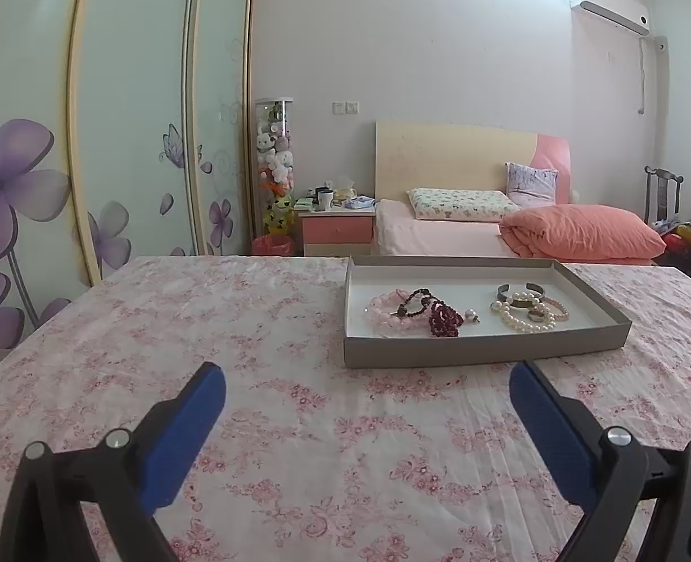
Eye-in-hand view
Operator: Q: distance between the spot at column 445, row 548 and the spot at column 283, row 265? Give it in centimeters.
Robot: 46.6 cm
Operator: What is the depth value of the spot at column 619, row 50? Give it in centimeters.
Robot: 169.6 cm
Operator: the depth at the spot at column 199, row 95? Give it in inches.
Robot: 55.8 in
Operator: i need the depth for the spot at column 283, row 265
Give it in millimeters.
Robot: 551 mm
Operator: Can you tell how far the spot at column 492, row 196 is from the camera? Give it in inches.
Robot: 80.4 in
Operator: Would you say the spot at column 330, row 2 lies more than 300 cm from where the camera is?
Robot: nope
